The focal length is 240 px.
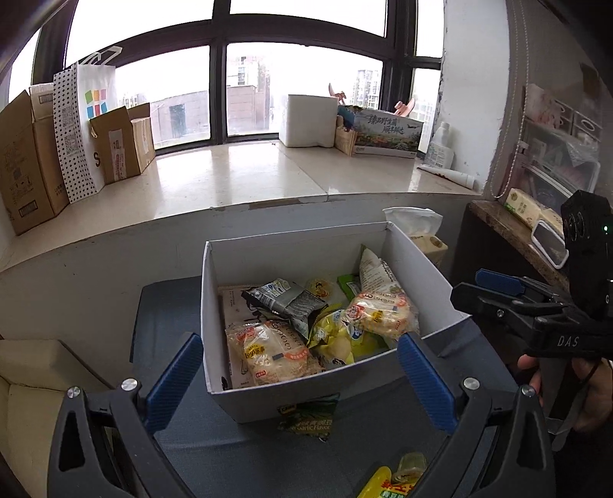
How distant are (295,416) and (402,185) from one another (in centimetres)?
50.3

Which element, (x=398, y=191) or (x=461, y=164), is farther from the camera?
(x=461, y=164)

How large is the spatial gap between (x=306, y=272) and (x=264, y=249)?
82 millimetres

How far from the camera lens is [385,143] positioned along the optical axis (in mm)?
685

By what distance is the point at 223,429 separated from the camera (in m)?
0.220

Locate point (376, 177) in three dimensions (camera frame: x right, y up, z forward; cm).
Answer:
(17.6, 21.2, 51.7)

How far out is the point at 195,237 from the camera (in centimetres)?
36.8

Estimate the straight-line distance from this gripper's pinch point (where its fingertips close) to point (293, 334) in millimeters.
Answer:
151

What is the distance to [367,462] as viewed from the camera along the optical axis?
0.639ft

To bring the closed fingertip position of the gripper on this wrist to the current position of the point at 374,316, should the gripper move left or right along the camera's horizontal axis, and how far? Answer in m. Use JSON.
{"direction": "right", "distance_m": 0.084}

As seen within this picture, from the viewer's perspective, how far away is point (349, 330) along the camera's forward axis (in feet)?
0.867

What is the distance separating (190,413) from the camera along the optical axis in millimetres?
228

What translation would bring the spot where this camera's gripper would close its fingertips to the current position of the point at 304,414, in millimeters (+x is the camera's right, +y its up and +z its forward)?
(2, -120, 80)

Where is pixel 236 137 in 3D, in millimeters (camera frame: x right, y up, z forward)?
(-248, 477, 761)

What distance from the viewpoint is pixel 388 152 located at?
0.712 m

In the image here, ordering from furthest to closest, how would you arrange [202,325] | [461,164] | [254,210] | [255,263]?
1. [461,164]
2. [254,210]
3. [255,263]
4. [202,325]

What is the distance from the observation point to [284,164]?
21.08 inches

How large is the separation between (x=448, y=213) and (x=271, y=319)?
0.555m

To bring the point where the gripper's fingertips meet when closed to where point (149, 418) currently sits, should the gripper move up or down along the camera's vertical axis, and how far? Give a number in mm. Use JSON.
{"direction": "down", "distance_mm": 18}

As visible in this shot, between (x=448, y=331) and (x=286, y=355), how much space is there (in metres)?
0.183

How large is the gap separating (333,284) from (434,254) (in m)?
0.203

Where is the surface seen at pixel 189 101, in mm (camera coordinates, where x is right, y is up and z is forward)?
(-404, 588, 620)

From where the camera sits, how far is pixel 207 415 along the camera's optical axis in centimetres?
23.0

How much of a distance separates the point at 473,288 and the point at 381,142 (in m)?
0.715

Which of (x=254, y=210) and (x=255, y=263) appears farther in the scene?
(x=254, y=210)

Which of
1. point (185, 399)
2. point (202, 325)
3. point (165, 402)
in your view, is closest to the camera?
point (165, 402)

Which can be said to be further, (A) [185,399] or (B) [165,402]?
(A) [185,399]
